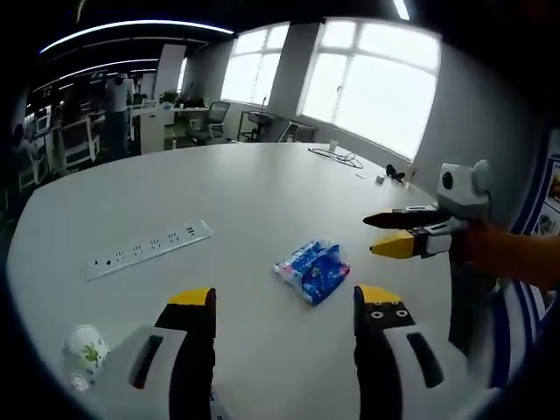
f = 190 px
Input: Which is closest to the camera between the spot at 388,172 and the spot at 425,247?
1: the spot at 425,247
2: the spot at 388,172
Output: 1
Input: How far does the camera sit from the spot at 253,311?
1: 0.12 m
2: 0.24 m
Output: 2
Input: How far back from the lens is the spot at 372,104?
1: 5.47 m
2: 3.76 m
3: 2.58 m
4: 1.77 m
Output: 4
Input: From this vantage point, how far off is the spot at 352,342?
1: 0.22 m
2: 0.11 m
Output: 1
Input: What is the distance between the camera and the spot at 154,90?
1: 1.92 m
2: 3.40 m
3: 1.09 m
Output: 2
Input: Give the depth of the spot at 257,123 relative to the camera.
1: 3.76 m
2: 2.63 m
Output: 2
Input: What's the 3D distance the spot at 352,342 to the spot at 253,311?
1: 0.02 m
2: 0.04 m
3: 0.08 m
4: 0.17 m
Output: 4
